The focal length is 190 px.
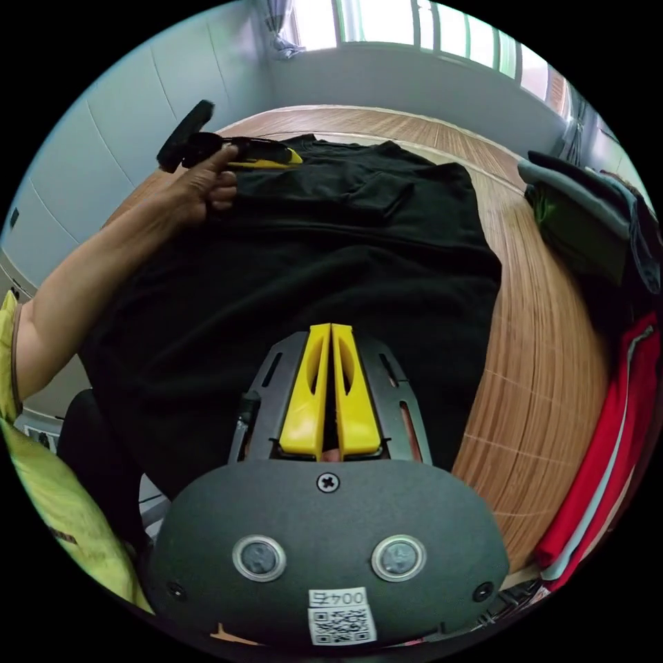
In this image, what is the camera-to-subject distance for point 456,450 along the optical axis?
0.143 metres

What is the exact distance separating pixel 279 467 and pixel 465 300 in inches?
9.33

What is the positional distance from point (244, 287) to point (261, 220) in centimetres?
11.5

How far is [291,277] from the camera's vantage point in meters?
0.210

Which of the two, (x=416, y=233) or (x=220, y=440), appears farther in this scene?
(x=416, y=233)

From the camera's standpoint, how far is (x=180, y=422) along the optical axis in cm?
16.0

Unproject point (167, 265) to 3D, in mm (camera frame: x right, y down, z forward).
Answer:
(-264, -117, 236)

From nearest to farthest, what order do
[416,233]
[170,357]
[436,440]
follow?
[436,440]
[170,357]
[416,233]

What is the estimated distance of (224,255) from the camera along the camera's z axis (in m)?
0.228

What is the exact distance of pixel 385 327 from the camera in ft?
0.614

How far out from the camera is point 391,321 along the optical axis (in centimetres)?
18.9

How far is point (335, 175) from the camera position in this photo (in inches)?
10.65

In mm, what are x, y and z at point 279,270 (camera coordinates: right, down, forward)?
(-59, -79, 215)

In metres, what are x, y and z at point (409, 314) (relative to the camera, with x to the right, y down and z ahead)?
(0.083, -0.024, 0.189)

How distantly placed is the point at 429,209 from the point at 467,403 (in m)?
0.276

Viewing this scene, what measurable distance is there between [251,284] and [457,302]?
0.239m

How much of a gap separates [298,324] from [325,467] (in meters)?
0.156

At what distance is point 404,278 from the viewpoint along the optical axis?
20.2cm

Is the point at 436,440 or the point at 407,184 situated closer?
the point at 436,440

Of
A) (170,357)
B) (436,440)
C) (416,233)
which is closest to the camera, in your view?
(436,440)

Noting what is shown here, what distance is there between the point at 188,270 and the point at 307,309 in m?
0.198

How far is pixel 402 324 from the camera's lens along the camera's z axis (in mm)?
187

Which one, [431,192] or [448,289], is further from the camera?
[431,192]
